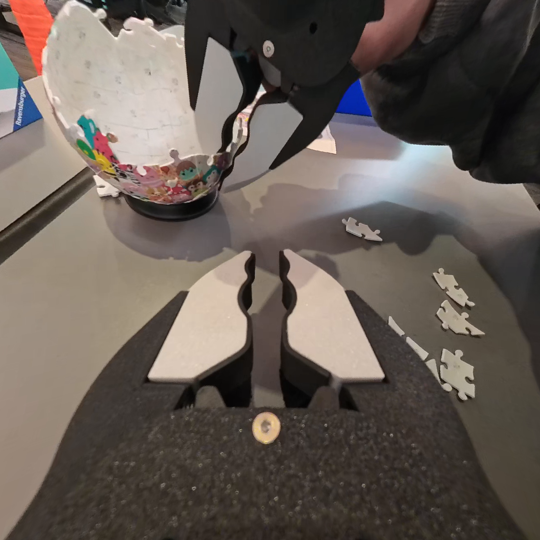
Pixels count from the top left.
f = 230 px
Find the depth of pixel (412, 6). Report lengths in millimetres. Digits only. 123
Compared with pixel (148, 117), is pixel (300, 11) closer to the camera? Yes
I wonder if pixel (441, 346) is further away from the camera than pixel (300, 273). Yes
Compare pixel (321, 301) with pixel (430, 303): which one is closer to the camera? pixel (321, 301)
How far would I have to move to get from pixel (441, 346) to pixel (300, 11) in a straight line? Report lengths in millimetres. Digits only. 248
